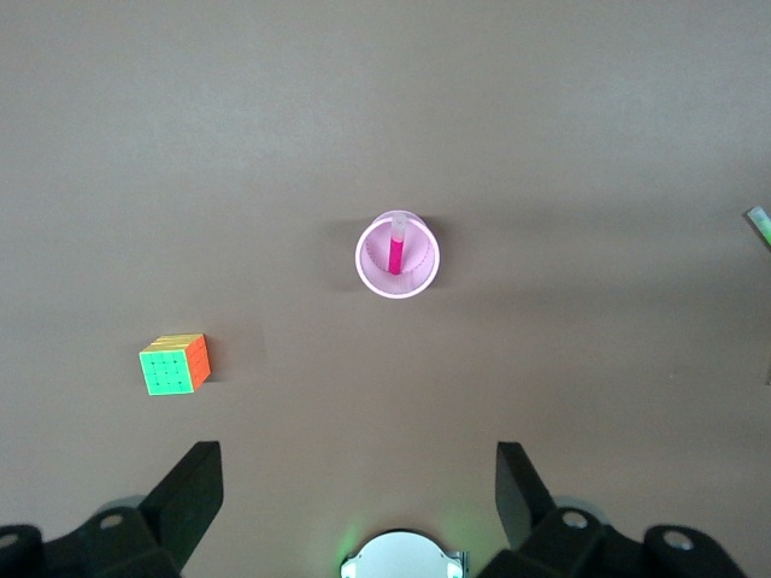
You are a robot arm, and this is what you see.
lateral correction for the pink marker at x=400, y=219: Right
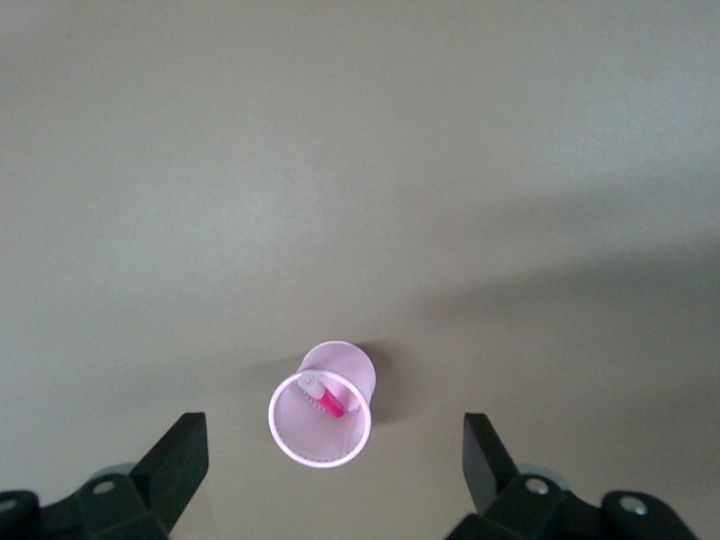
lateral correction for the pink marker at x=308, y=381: Left
